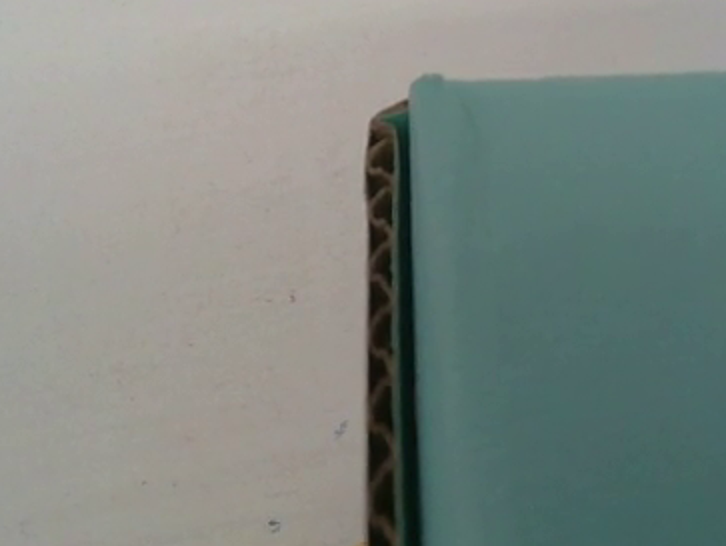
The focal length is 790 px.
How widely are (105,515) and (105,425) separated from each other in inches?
0.59

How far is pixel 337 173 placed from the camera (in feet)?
0.486

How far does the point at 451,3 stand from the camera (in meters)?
0.157

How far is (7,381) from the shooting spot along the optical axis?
0.468 feet

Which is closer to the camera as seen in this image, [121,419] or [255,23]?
[121,419]

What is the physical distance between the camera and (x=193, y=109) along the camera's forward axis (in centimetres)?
15.5

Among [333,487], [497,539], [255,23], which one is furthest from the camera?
[255,23]

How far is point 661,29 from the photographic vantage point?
0.150 m

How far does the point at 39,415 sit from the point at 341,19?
9.3 cm

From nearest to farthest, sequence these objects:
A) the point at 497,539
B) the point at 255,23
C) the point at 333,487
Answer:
the point at 497,539 < the point at 333,487 < the point at 255,23

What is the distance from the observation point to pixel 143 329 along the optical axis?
0.143m

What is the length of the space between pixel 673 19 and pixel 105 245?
0.117 m

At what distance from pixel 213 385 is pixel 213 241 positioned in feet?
0.087

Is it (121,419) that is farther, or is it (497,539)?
(121,419)

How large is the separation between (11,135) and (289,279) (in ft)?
0.205

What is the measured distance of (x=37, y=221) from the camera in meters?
0.152

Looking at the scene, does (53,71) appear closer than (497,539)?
No

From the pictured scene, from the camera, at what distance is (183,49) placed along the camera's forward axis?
16.0 centimetres

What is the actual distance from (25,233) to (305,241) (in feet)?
0.171

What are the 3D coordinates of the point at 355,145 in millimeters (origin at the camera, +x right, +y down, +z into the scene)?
(-1, -24, 150)

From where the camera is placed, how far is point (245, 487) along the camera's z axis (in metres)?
0.133

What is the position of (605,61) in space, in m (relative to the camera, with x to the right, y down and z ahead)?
(0.047, -0.041, 0.149)

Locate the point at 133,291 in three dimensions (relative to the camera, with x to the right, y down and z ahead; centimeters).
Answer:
(-4.1, 0.3, 14.5)
